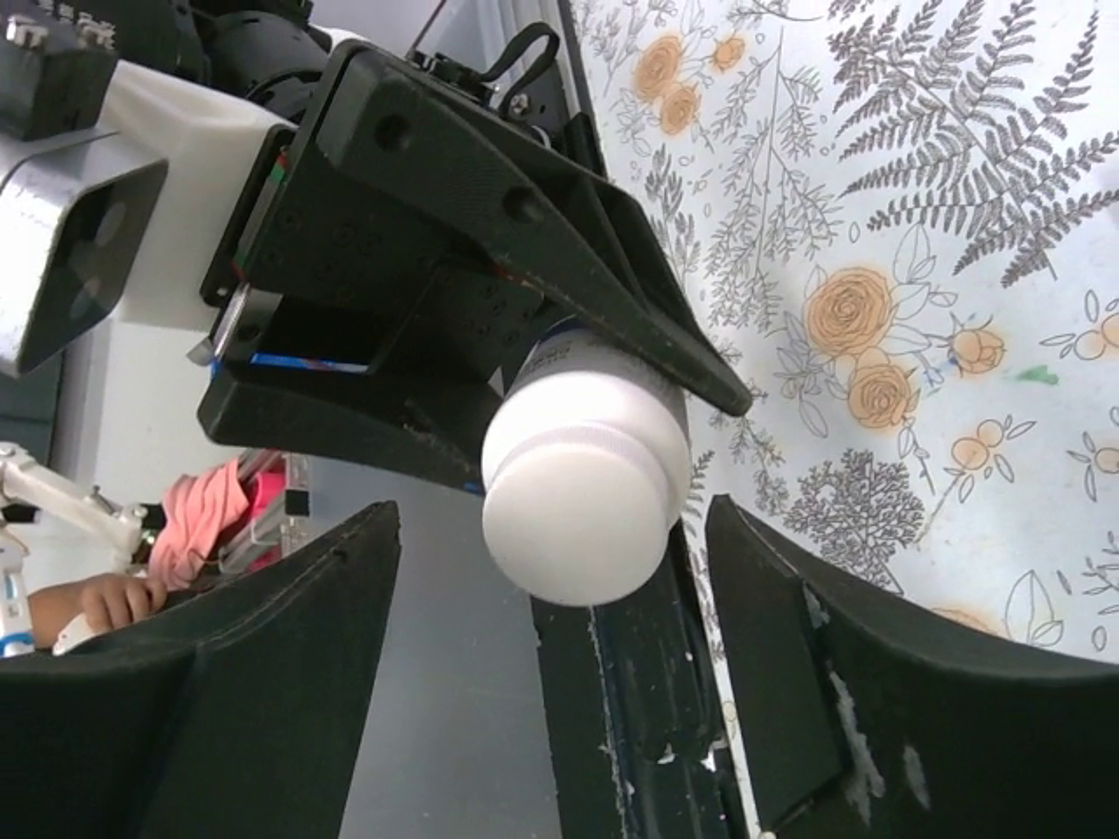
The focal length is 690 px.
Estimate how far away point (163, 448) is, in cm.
193.4
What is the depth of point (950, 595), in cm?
25.1
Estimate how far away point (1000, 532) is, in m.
0.241
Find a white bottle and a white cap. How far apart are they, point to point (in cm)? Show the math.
White bottle: at (584, 453), depth ≈ 13.5 cm
White cap: at (577, 514), depth ≈ 14.0 cm
Difference in the image plane ≈ 1.3 cm
Depth difference = 14.0 - 13.5 = 0.5 cm
Distance = sqrt(difference in the image plane^2 + depth difference^2) = sqrt(1.3^2 + 0.5^2) = 1.4 cm
